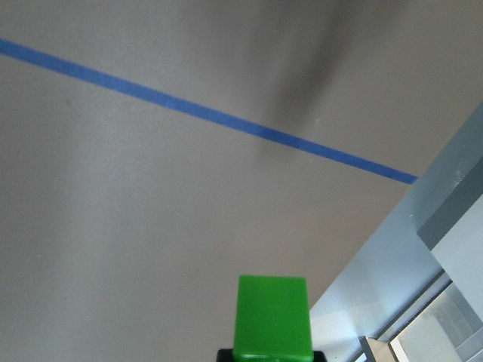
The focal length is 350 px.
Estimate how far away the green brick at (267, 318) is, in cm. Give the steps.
Real span: about 3.0 cm
Edges: (236, 318), (309, 318)
Apparent span = 309 - 236 = 73 px
Distance from the camera = focal length * real span / apparent span = 350 * 3.0 / 73 = 14.4 cm
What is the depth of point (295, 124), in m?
0.285
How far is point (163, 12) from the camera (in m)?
0.225
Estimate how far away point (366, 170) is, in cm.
32.0
